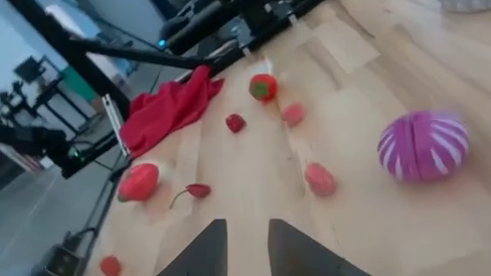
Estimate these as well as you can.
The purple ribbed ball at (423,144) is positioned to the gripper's right.
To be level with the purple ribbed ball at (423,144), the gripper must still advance 110 millimeters.
